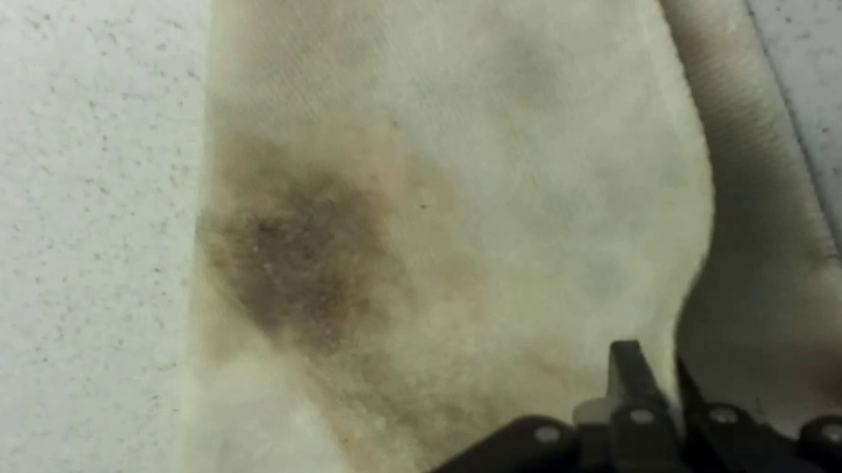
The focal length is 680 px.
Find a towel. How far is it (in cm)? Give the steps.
Pixel: (455, 220)
Opposite edges: (193, 274), (785, 111)
Span in the image = sqrt((785 - 193)^2 + (274 - 111)^2) = 614 px
Physical span: about 19.0 cm
Depth = focal length * physical span / span in the image = 680 * 19.0 / 614 = 21.0 cm
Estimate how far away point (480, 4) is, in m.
0.177
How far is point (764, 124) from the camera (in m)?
0.174
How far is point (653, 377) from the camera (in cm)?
14.5
